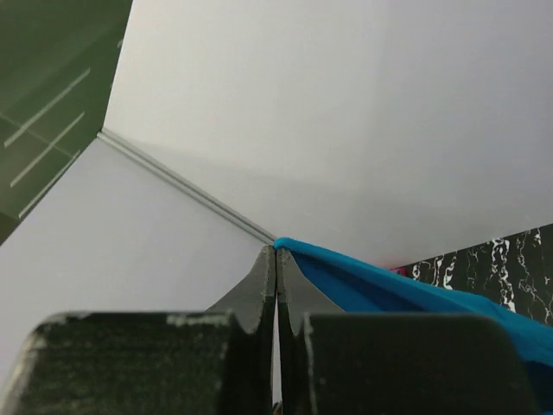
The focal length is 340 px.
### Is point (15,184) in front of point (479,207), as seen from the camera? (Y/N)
N

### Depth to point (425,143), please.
65.5 cm

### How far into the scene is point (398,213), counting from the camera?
83.5 cm

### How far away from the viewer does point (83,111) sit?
280.1 cm

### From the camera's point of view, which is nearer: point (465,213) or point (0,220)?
Point (465,213)

